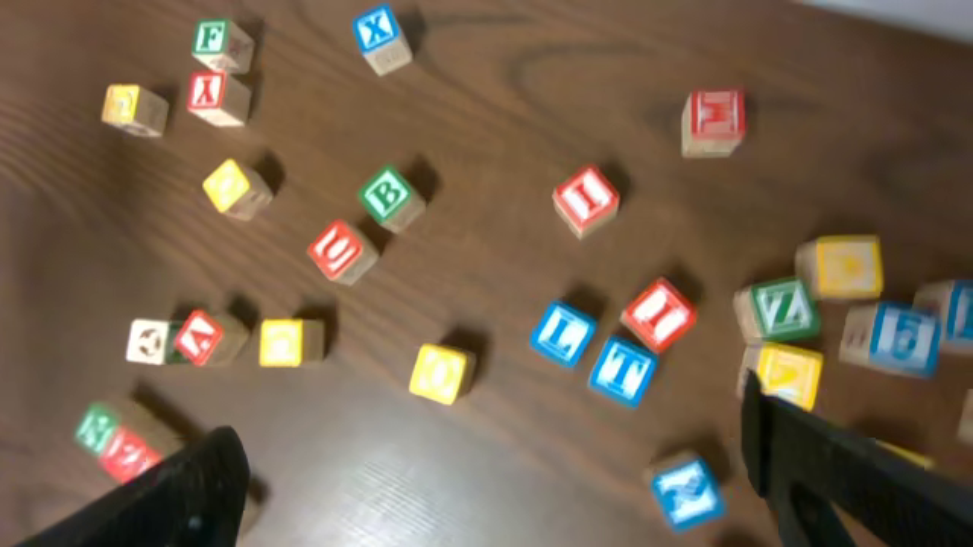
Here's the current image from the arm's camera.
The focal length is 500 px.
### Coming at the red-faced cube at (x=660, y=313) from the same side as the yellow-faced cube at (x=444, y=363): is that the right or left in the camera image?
left

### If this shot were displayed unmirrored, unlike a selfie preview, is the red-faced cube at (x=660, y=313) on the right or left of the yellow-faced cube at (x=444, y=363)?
right

